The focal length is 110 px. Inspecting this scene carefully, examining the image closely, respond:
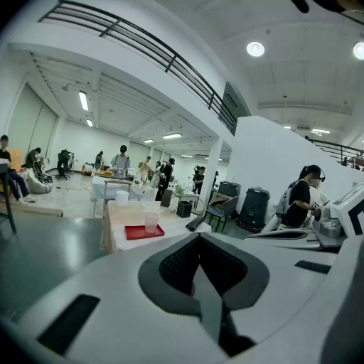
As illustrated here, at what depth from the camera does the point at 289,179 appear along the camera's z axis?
2114 mm

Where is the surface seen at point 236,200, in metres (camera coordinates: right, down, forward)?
(1.026, 0.347, 1.826)

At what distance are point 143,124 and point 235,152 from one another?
3.62 m

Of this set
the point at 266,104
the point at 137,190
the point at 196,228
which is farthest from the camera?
the point at 266,104

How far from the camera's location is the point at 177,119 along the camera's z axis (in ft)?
10.23

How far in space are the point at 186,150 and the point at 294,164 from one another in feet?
16.37

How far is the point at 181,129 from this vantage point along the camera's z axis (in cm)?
383.9

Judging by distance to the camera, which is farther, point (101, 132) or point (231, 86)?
point (101, 132)

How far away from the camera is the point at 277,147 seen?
7.883 feet

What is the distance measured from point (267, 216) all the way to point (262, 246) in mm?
3364

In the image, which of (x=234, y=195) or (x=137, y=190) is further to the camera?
(x=234, y=195)

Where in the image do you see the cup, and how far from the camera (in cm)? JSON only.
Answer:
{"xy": [151, 221], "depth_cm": 54.0}

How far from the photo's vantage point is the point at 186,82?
2.02 m

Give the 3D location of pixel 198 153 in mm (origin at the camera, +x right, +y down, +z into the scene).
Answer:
(861, -1525, 5469)

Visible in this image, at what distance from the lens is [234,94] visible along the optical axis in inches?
137.13

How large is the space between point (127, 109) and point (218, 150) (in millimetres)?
3185

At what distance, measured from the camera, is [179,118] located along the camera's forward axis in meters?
3.05

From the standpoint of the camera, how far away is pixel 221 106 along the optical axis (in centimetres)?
305.6
